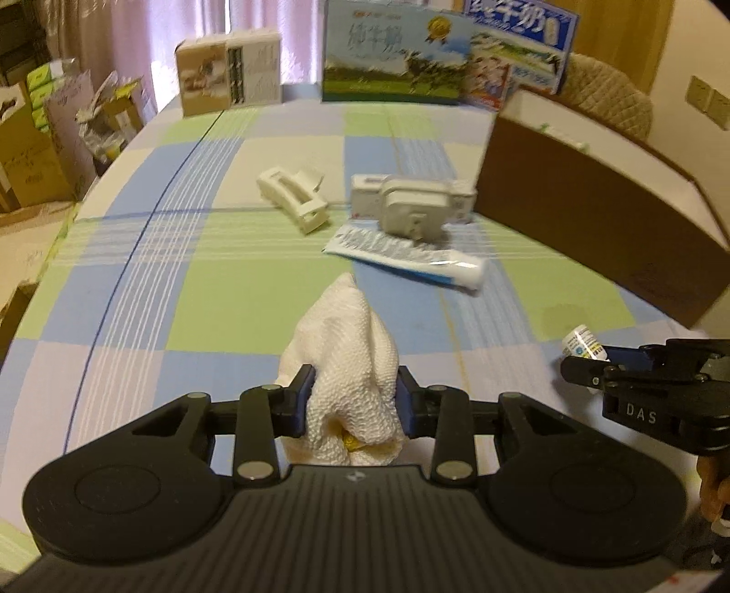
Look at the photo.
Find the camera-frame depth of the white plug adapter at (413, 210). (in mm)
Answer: About 285 millimeters.
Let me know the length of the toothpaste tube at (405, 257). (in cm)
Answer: About 14.0 centimeters.
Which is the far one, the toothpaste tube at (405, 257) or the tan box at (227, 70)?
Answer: The tan box.
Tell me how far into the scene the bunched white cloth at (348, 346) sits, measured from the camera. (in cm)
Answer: About 12.7 centimeters.
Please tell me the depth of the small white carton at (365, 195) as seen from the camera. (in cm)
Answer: About 32.1 centimeters.
